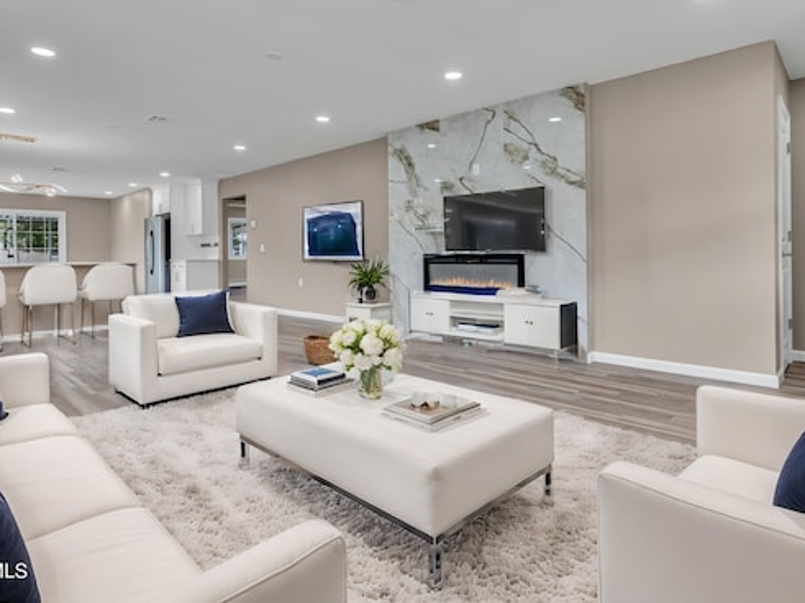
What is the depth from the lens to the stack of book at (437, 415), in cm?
204.1
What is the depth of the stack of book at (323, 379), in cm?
245.9
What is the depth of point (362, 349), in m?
2.273
